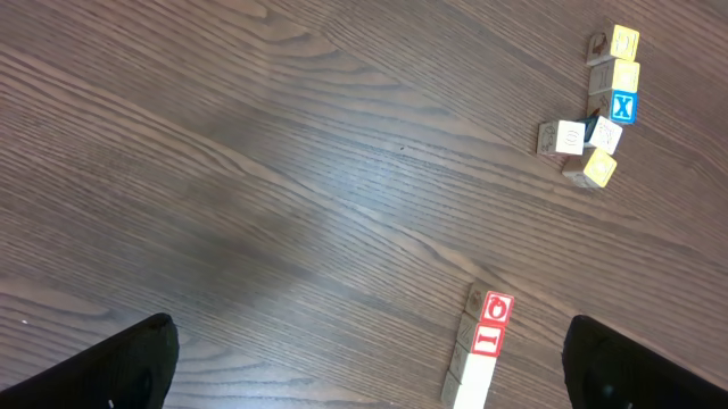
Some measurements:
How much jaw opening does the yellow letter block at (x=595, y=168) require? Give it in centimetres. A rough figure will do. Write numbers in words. Four centimetres.
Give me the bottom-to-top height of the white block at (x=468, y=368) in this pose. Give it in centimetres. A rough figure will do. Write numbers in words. Three centimetres.
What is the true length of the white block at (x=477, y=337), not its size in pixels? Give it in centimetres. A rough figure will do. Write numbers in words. Four centimetres.
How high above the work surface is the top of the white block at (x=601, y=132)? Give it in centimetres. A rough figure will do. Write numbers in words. Three centimetres.
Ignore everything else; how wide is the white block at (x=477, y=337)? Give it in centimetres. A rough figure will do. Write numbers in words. Three centimetres.
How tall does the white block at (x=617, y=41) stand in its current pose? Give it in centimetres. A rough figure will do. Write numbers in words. Three centimetres.
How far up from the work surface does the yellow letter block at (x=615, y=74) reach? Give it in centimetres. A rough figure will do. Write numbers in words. Three centimetres.
